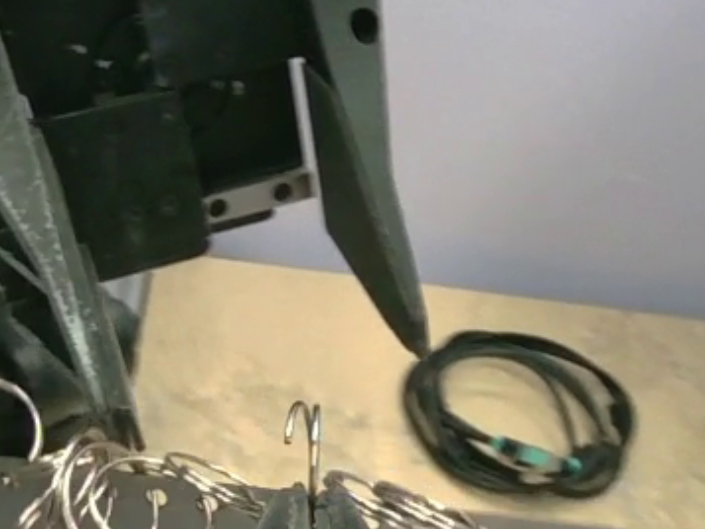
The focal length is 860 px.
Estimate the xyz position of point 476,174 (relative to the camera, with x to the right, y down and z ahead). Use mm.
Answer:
(107, -77, 757)

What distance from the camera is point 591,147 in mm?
752

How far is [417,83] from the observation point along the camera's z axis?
0.71m

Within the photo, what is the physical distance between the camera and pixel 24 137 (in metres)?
0.19

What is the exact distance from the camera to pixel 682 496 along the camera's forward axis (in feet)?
2.07

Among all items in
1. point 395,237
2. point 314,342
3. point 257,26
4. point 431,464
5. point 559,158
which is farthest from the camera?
point 559,158

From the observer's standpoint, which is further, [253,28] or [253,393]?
[253,393]

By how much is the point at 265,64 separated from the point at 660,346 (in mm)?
640

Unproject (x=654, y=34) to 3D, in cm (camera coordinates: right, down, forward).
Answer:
(23.9, -18.1, 70.0)

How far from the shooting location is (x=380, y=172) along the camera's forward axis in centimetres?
20.3

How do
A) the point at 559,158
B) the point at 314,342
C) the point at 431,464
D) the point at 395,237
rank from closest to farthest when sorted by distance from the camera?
1. the point at 395,237
2. the point at 431,464
3. the point at 314,342
4. the point at 559,158

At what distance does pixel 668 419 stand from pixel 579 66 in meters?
0.30

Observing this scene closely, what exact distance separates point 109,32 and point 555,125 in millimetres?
564

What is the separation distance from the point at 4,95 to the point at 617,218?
67.9 centimetres

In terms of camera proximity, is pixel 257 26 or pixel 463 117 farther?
pixel 463 117

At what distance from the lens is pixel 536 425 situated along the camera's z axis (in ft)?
2.15

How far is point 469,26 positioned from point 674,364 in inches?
13.58

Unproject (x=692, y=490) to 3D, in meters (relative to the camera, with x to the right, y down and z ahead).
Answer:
(0.254, 0.170, 0.638)

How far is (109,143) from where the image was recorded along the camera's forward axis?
0.23m

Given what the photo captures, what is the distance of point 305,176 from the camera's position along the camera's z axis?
0.26m

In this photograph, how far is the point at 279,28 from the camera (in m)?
0.23

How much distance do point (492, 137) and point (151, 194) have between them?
0.54 metres

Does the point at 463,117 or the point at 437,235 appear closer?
the point at 463,117
